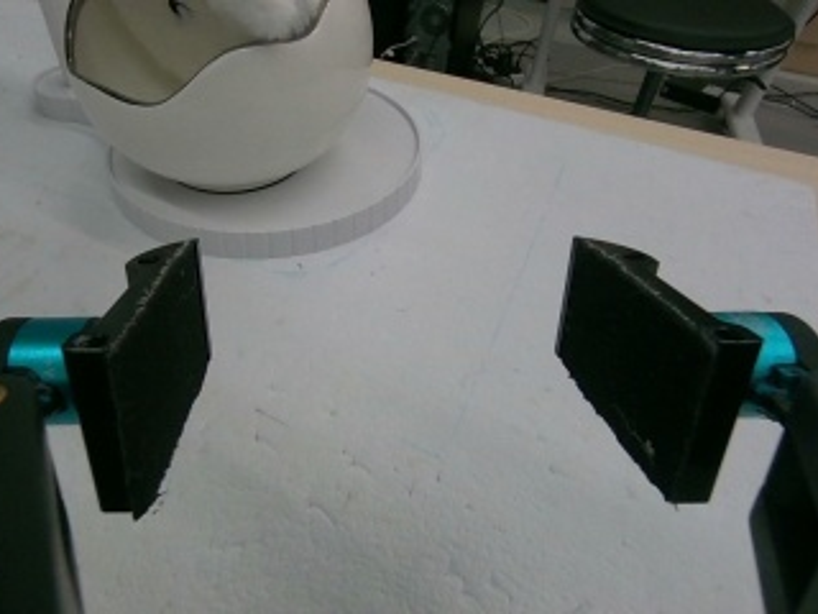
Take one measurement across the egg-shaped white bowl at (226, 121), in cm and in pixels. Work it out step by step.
Real size ≈ 11.9 cm
Opposite edges: (77, 95), (364, 95)
Apparent size = 364 - 77 = 287 px
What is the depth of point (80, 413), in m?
0.077
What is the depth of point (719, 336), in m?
0.074
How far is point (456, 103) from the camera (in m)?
0.361
